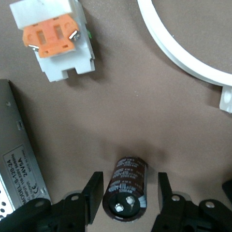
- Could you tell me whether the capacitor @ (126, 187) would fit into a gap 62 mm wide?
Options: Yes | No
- Yes
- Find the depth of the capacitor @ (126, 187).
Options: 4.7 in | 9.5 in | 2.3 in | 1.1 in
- 4.7 in
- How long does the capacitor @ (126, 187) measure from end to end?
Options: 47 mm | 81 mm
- 47 mm
